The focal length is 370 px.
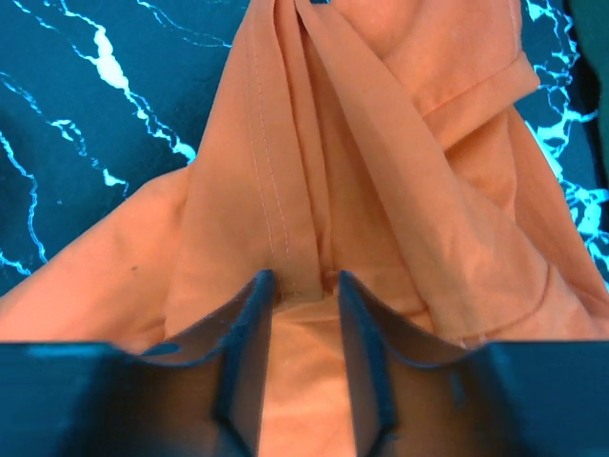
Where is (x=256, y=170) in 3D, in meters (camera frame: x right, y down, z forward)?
(-0.020, -0.024, 0.147)

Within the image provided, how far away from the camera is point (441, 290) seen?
0.116 meters

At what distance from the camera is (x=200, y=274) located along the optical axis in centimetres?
16.1

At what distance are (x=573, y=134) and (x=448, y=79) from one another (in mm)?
68

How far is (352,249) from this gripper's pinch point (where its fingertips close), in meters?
0.026

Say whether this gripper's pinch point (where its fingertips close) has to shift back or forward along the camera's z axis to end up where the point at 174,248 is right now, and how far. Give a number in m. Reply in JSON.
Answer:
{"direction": "forward", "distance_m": 0.022}

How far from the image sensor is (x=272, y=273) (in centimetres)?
14.3

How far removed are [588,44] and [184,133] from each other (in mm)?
171

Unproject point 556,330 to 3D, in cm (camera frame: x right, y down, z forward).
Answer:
(7.4, 2.9, 11.0)

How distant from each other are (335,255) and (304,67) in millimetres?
76

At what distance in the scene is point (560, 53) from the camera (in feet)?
0.486

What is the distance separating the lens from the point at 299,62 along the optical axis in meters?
0.138

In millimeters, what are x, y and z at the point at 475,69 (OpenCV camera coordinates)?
(57, -56, 126)

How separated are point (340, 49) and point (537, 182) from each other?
0.092 m

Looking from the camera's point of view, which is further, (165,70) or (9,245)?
(9,245)

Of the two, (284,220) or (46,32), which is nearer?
(284,220)

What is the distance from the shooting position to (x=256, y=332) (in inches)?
3.41

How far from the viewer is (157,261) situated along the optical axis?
0.174 meters

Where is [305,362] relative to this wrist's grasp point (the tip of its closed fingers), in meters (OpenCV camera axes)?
(0.001, 0.040, 0.022)

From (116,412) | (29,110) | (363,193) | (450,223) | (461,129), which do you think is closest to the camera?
(116,412)

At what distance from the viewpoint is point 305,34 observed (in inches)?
5.39

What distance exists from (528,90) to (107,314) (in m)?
0.206

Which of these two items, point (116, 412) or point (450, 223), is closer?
point (116, 412)

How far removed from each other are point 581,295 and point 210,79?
17.6cm

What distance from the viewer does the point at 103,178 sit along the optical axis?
7.08 inches

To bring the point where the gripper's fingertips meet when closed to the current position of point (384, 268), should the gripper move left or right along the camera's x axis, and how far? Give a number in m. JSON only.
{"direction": "right", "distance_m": 0.034}

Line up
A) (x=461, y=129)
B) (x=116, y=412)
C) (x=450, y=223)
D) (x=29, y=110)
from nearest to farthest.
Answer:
(x=116, y=412) < (x=450, y=223) < (x=461, y=129) < (x=29, y=110)
